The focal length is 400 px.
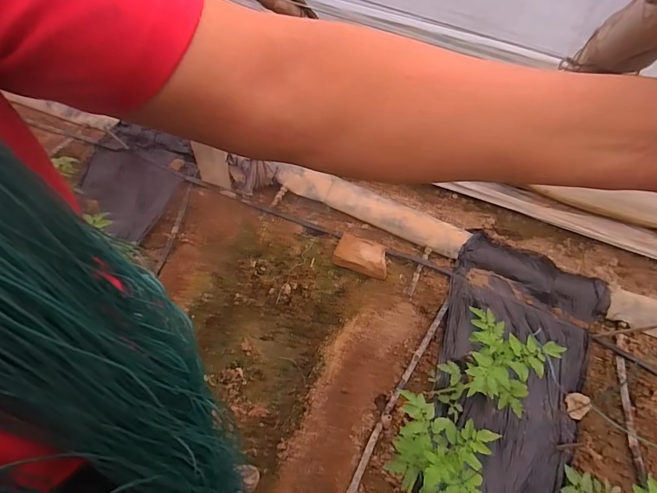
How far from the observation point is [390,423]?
1.11 meters

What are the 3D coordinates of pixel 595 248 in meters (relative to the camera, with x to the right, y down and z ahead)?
(0.956, 0.007, 1.357)

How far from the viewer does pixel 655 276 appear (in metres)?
1.30

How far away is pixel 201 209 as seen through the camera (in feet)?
5.24

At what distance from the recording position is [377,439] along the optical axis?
3.559 feet

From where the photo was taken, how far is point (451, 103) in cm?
22.8

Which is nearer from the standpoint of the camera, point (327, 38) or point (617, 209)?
point (327, 38)

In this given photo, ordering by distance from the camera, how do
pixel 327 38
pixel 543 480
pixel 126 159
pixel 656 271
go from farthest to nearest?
pixel 126 159 > pixel 656 271 > pixel 543 480 > pixel 327 38

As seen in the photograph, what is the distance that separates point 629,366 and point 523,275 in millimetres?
411

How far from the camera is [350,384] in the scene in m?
1.16

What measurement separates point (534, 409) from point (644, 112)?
120.4 centimetres

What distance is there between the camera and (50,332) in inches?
9.48

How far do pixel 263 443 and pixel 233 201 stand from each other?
0.86m

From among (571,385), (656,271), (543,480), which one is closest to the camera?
(543,480)

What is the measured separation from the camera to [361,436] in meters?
1.07

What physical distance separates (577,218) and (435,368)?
76.2 centimetres

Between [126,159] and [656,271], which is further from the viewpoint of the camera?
[126,159]

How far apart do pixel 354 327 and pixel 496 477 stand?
57.7cm

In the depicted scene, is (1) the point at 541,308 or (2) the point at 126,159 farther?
(2) the point at 126,159

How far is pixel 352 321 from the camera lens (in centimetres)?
129.5

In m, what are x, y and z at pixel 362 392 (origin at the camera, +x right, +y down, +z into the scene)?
(0.101, 0.423, 1.144)

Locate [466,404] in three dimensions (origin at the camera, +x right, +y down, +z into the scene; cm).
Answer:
(42.5, 48.6, 118.7)

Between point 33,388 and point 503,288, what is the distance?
130.5 centimetres
